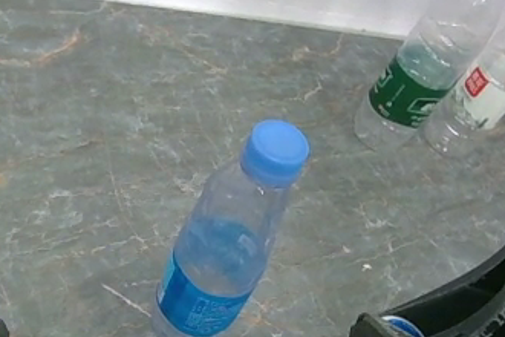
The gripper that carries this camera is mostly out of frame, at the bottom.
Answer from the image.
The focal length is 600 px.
### How far to the left or right of where the gripper is pointing is the blue-tinted bottle?
Right by 0.024 metres.

### What is the distance that the fingertips are from the blue cap?
Approx. 0.180 metres.

### From where this photo was taken, how far away is the blue-tinted bottle?
Approx. 0.351 metres.

